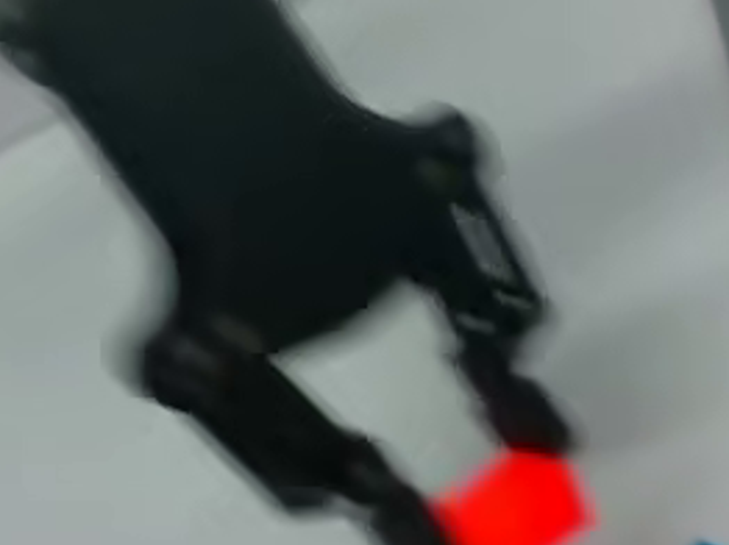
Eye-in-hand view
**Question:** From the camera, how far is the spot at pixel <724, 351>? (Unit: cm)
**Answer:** Approx. 48.9 cm.

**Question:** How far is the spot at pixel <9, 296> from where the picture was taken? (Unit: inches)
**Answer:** Approx. 26.2 in.

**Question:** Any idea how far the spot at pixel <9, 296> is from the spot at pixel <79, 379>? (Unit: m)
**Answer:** Approx. 0.082 m.

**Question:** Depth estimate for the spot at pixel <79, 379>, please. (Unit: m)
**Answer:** Approx. 0.600 m.

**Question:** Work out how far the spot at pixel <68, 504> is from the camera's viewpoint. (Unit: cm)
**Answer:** Approx. 54.3 cm.

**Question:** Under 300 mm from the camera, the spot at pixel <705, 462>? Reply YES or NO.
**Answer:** NO.

